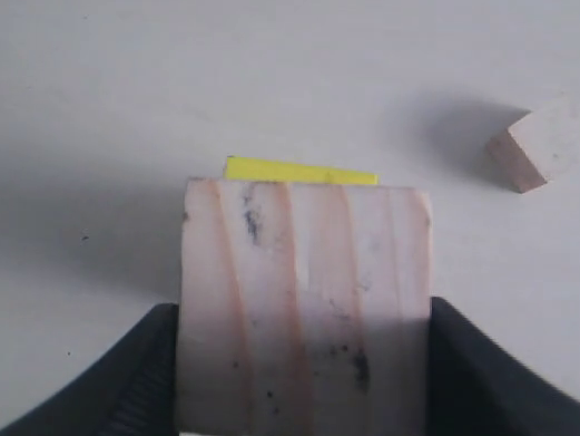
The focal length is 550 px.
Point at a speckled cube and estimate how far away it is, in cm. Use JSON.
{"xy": [305, 317], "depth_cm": 10.3}
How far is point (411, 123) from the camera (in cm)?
36.0
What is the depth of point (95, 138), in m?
0.365
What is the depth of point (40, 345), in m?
0.344
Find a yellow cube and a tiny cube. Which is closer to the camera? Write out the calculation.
Yellow cube: pixel (298, 173), depth ≈ 21.2 cm
Tiny cube: pixel (536, 148), depth ≈ 31.5 cm
Depths: 21.2 < 31.5
Closer to the camera: yellow cube
